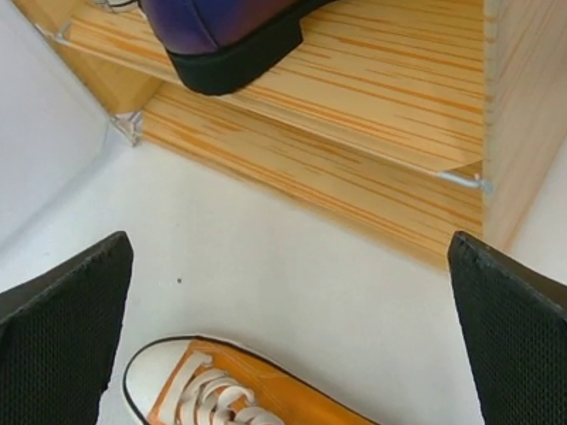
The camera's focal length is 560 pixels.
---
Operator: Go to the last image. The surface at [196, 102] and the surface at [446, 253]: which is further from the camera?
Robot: surface at [196, 102]
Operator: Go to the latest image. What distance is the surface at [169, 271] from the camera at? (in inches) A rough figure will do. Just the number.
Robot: 20
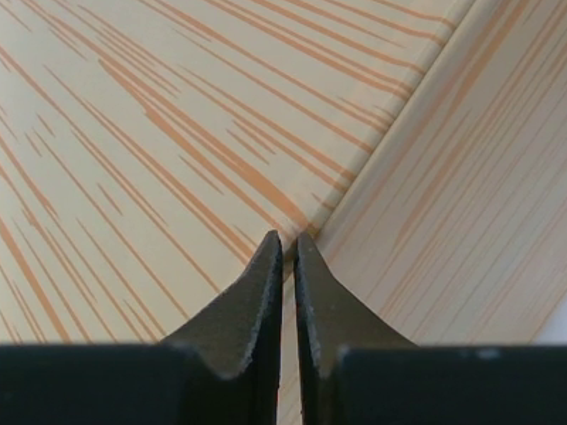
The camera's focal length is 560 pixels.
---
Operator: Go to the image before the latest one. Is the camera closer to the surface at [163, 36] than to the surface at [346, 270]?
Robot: yes
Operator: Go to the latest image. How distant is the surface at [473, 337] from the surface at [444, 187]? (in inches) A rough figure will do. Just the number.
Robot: 6
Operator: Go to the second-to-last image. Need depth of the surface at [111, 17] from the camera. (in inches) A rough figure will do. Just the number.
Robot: 18
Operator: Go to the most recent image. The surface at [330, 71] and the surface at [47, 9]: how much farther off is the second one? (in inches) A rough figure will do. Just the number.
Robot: 4
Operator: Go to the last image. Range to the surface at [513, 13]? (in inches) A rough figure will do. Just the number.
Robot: 6
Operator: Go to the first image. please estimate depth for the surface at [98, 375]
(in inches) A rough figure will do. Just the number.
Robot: 5
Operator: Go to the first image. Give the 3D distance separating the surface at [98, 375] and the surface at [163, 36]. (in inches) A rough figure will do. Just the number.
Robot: 11
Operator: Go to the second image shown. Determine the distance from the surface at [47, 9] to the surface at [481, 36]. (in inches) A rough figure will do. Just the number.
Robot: 9
